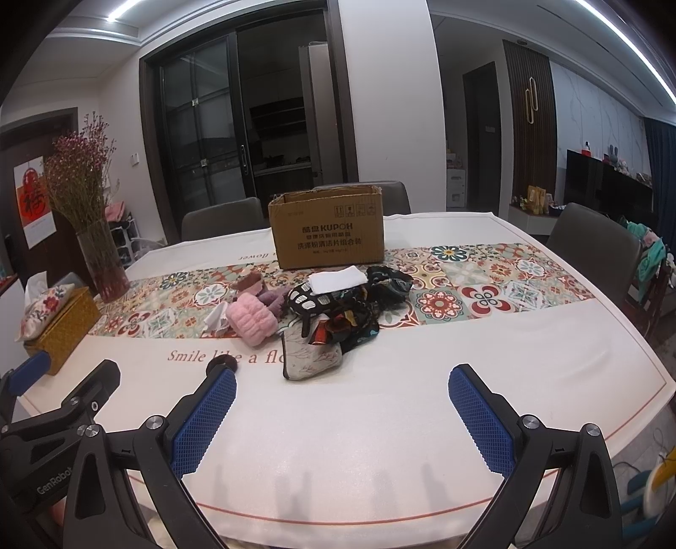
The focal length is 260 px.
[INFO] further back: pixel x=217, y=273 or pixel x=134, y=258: pixel x=134, y=258
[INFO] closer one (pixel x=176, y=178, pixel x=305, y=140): pixel x=176, y=178
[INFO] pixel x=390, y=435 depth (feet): 0.8
